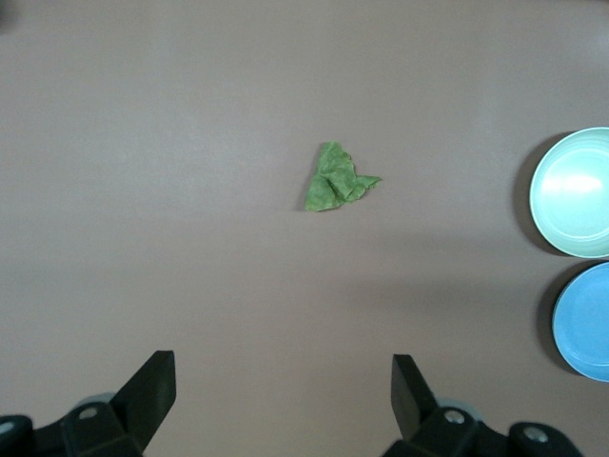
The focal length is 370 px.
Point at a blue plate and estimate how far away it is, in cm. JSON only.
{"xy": [585, 325], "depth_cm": 59.5}
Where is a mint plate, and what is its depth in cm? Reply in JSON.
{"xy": [576, 195], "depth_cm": 57.7}
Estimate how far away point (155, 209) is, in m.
0.600
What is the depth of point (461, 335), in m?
0.609
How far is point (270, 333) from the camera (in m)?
0.615
